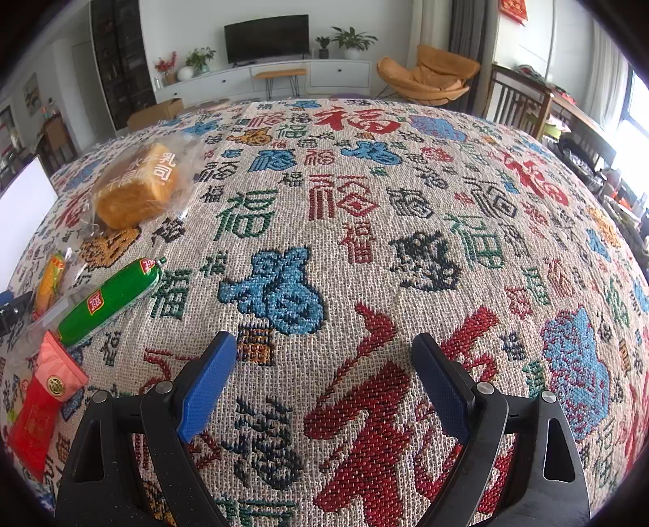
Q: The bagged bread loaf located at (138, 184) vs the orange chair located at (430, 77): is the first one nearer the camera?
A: Yep
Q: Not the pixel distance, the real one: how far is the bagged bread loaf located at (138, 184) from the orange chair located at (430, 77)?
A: 2141 millimeters
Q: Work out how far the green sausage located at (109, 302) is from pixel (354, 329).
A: 145 millimeters
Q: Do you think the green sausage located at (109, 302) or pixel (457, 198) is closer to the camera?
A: The green sausage located at (109, 302)
